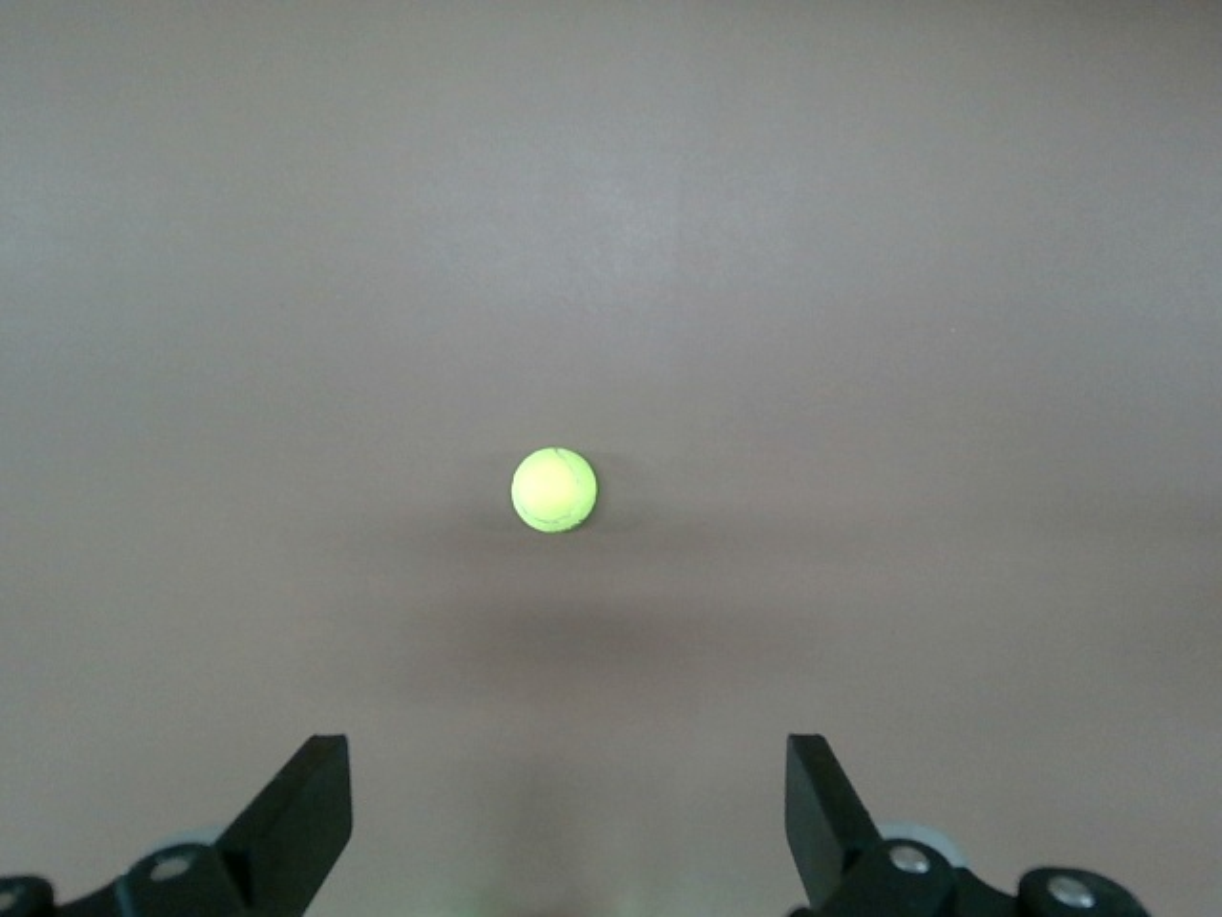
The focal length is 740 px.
1. From the camera, how far is the yellow-green tennis ball at <554, 491>?
[A] 0.56 m
[B] 0.33 m
[C] 0.20 m
A
2. how wide would u say the yellow-green tennis ball at <554, 491> is
[A] 0.01 m
[B] 0.06 m
[C] 0.03 m
B
